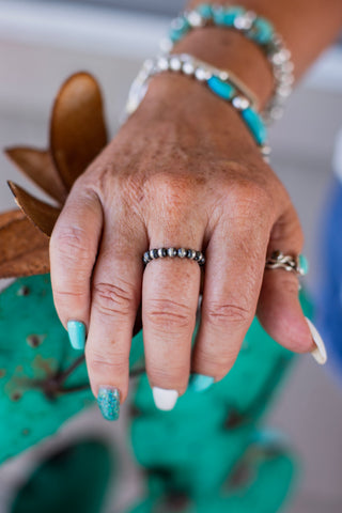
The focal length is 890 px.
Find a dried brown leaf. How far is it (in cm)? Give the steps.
Position in the image: (77, 126)
Edges: (70, 188), (83, 73)
Size in the image = sqrt((83 - 70)**2 + (188 - 73)**2) = 116 px
Physical size ~ 5.0 cm
Distance from the camera = focal length * physical size / size in the image = 890 * 5.0 / 116 = 38.4 cm
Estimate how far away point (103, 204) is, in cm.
34.0
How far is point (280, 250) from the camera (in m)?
0.357
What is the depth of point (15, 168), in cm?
38.2
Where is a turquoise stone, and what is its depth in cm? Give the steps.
Position in the image: (255, 125)
Edges: (247, 109), (264, 142)
Size in the image = sqrt((264 - 247)**2 + (142 - 109)**2) = 37 px
Physical size ~ 1.6 cm
Distance from the camera = focal length * physical size / size in the image = 890 * 1.6 / 37 = 38.5 cm
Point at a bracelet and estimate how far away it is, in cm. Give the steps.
Position in the image: (212, 81)
Edges: (143, 65), (263, 121)
Size in the image = sqrt((263 - 143)**2 + (121 - 65)**2) = 132 px
Physical size ~ 5.9 cm
Distance from the camera = focal length * physical size / size in the image = 890 * 5.9 / 132 = 39.8 cm
